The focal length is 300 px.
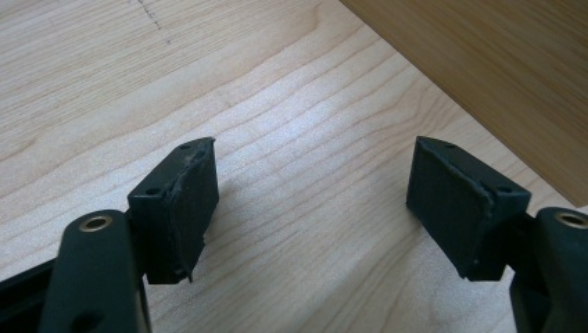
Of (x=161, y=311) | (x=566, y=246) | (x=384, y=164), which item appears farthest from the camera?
(x=384, y=164)

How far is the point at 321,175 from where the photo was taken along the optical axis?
107 millimetres

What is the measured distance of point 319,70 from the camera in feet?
0.421

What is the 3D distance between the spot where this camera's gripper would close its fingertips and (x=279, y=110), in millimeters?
30

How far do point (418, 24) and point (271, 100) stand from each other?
64 millimetres

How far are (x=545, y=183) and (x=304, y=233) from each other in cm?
8.8

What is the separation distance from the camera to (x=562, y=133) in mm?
93

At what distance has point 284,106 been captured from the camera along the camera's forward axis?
0.394 feet

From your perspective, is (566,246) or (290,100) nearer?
(566,246)

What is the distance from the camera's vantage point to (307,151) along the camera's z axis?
111 mm

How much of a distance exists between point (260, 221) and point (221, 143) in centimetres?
3.4

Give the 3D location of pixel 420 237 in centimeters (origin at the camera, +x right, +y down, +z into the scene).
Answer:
(4.1, 2.3, 9.8)

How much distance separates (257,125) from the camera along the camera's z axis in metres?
0.116

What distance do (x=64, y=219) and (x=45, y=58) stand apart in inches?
3.08

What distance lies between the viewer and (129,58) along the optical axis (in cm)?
13.0

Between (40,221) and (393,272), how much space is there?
115 millimetres

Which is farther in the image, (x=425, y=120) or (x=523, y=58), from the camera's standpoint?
(x=425, y=120)

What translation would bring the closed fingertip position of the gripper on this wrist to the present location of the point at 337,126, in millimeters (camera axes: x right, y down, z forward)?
(7, -17, 4)

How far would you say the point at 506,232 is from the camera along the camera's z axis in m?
0.062

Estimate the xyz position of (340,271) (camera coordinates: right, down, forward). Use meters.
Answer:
(0.014, 0.032, 0.093)

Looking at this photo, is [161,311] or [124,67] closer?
[161,311]

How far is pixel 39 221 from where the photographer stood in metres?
0.098

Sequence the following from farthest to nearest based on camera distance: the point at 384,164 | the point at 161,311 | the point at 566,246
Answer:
the point at 384,164, the point at 161,311, the point at 566,246

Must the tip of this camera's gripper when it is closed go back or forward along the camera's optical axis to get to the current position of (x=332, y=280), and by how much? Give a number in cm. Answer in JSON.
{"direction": "back", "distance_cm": 2.0}

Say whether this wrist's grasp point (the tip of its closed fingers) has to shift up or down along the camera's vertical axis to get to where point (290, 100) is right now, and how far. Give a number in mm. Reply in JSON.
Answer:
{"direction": "up", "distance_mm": 29}

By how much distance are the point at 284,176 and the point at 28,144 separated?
0.096 m

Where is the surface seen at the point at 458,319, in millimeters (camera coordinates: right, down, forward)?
(48, 45, 88)
